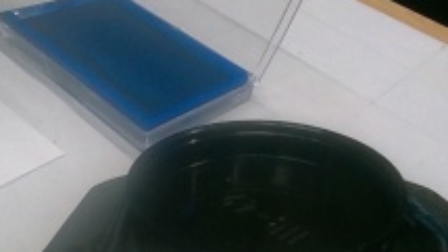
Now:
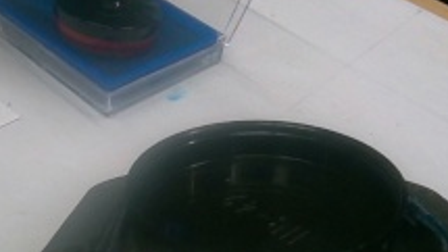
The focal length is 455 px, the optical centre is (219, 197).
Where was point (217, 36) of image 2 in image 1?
[248, 76]
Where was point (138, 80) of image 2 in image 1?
[174, 120]
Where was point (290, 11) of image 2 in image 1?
[317, 49]
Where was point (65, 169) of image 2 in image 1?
hidden
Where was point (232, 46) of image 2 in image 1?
[261, 85]
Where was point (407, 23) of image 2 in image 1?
[431, 60]
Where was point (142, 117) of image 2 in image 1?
hidden
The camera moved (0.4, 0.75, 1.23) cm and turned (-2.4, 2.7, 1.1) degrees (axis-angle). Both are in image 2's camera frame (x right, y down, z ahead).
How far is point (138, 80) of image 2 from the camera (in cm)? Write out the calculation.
Same point in image 1: (174, 120)
Lens distortion: small
Corrected for the turn = (174, 120) rotated by (2.4, -2.7, -1.1) degrees = (150, 101)
Parallax in y = 101 - 80 = 21 px
Pixels from centre = 101 - 197 = -96 px
Depth = (focal length * move down - pixels from centre * move ahead) / parallax = (455 * 0.75 - (-96) * 1.23) / 21 = (341.25 - (-118.08)) / 21 = 459.33 / 21 = 21.9 cm
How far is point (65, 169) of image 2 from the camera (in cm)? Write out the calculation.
Same point in image 1: hidden, so can't triangulate
Estimated depth ≈ 18.8 cm
